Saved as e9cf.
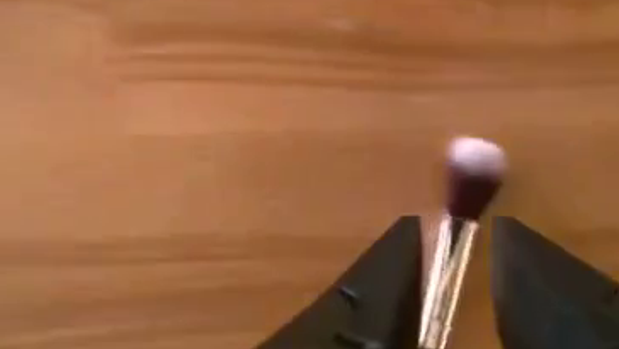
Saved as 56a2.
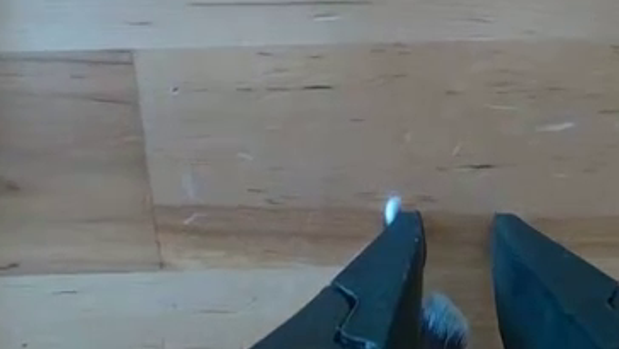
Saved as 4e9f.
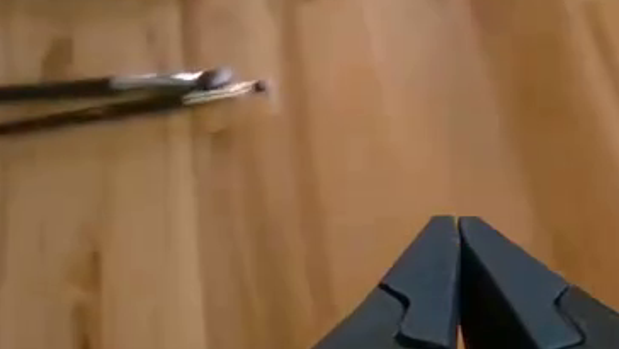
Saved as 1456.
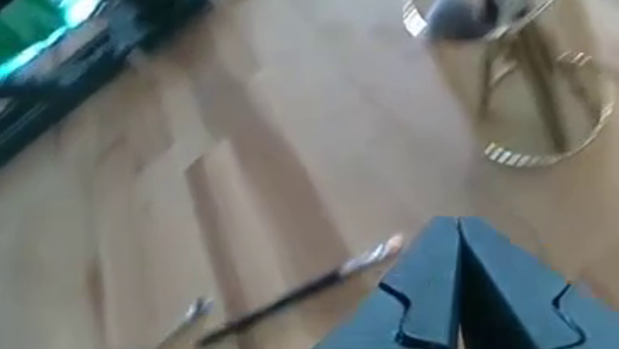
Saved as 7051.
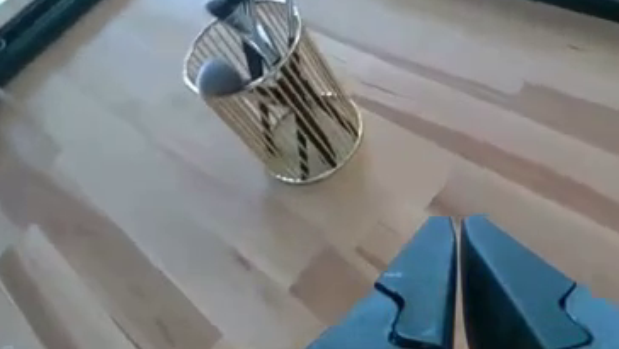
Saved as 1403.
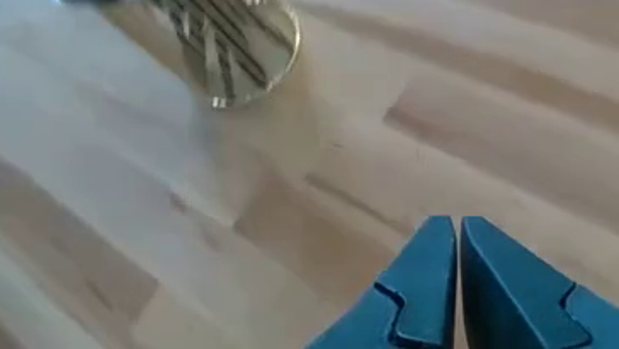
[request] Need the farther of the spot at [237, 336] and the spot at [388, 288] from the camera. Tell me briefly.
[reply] My answer is the spot at [237, 336].
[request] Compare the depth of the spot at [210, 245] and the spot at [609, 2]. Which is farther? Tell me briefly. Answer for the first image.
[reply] That would be the spot at [210, 245].
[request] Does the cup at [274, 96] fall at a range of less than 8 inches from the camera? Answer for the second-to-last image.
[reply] nope
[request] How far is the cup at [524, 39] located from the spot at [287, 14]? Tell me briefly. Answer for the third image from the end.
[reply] Best guess: 12.8 inches.
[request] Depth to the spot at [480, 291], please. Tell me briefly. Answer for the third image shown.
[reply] About 3.2 inches from the camera.
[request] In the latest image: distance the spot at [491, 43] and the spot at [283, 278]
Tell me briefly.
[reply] Straight line: 6.5 inches.
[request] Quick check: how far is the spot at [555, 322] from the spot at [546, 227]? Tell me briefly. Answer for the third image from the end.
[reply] Close to 8.8 inches.
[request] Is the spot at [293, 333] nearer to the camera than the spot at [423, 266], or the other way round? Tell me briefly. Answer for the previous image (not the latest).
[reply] Going with the spot at [423, 266].
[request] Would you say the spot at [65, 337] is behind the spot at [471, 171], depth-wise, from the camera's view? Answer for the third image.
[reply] yep
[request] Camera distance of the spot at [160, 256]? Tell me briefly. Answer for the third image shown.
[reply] 9.5 inches from the camera.
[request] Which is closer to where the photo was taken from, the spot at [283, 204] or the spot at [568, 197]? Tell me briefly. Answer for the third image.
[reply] Looks like the spot at [568, 197].
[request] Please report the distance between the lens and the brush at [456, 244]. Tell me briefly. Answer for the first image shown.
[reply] Somewhere near 7.2 inches.
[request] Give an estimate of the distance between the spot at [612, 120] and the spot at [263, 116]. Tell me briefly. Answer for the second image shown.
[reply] About 2.4 inches apart.
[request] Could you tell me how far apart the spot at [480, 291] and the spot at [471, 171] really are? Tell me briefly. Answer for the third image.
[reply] approx 5.1 inches
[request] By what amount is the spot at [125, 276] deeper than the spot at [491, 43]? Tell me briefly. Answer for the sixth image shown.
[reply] About 1.9 inches.
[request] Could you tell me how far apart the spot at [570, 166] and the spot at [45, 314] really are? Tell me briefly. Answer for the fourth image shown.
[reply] Approximately 15.8 inches.
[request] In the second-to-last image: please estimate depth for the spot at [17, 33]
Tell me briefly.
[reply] Approximately 27.0 inches.
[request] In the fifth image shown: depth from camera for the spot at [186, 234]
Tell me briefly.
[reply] Depth: 16.7 inches.
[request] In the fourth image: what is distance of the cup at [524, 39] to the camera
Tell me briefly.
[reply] Its depth is about 8.8 inches.
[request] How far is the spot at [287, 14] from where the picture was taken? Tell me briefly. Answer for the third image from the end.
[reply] I'd estimate 20.3 inches.
